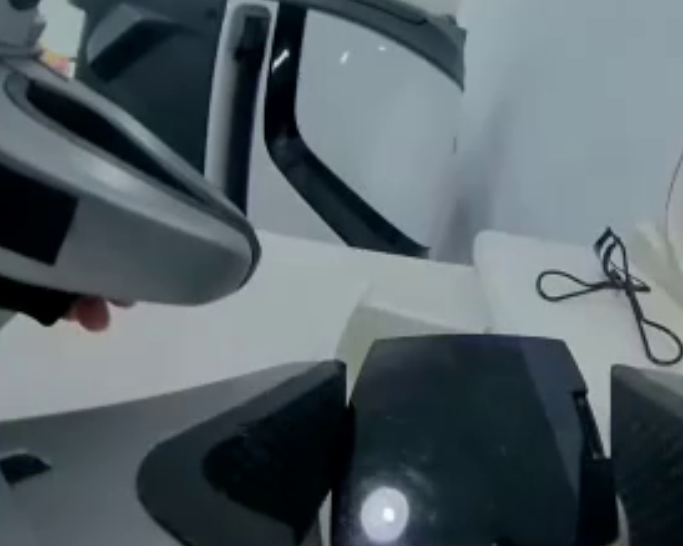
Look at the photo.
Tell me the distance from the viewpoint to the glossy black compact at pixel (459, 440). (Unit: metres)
about 0.089 metres
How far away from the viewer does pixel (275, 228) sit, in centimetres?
about 57.1 centimetres
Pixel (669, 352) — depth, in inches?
about 5.4 inches
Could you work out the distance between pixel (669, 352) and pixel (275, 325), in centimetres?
about 25.1 centimetres
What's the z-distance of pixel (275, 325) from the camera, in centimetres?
about 29.4 centimetres
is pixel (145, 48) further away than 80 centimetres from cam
nope
